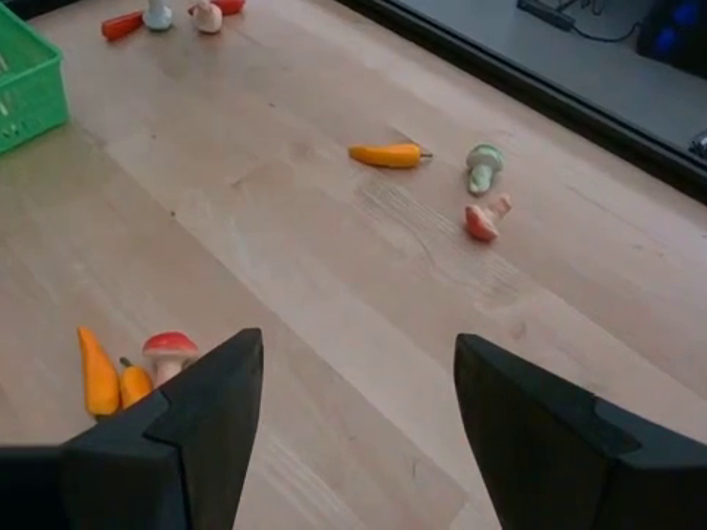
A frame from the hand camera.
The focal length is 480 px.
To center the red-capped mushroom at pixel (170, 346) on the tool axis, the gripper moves 9 centimetres to the left and 7 centimetres down.
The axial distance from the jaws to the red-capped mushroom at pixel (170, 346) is 13 centimetres.
